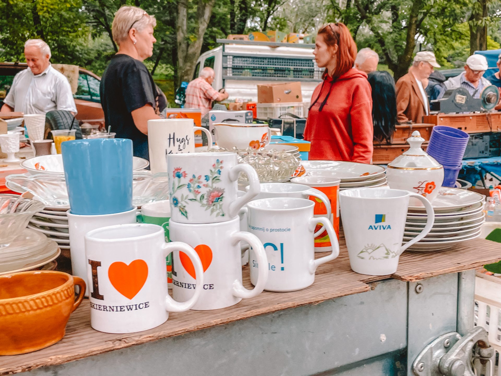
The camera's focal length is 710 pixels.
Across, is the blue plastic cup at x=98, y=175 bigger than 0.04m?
Yes.

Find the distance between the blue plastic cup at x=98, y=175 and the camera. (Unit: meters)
Approximately 0.812m.

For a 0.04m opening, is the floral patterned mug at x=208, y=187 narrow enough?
No.

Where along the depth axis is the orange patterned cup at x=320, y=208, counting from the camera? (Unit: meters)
Approximately 0.933m.

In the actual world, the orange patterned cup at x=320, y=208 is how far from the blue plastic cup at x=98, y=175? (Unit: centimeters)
Approximately 29.5cm.

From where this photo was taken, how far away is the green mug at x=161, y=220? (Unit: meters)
Approximately 0.856m.

